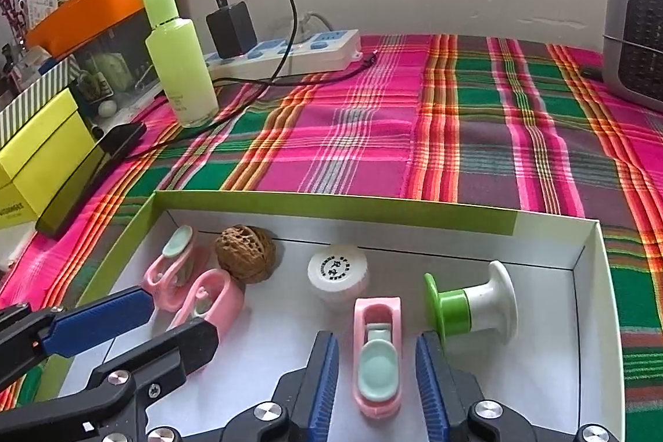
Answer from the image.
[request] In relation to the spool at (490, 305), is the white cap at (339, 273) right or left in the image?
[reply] left
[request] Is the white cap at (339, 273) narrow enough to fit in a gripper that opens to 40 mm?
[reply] yes
